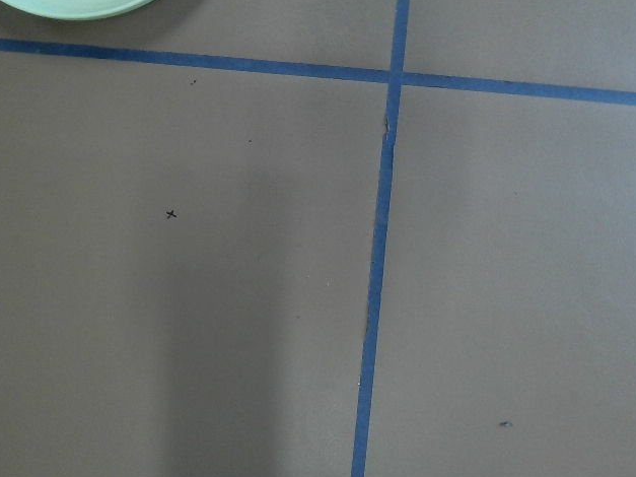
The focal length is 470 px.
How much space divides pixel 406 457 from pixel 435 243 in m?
0.17

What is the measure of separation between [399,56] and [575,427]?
322 mm

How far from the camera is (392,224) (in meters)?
0.37

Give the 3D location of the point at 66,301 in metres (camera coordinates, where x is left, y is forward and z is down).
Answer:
(0.201, 0.375, 0.051)

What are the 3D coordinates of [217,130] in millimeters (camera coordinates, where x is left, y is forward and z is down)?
(80, 374, -86)

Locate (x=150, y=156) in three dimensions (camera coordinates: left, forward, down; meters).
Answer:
(0.134, 0.375, -0.065)

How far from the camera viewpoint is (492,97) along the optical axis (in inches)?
14.56

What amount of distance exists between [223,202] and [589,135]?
0.964ft

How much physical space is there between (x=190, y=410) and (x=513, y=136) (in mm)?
334

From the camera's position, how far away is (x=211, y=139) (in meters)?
0.37

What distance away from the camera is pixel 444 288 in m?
0.37

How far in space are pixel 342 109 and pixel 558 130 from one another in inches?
6.73

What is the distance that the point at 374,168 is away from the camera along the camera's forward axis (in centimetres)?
37.1

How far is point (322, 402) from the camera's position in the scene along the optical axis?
14.51 inches

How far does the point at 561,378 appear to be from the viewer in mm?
365

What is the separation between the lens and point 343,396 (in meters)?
0.37

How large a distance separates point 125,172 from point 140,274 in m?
0.08

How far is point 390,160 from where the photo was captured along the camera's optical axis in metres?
0.37
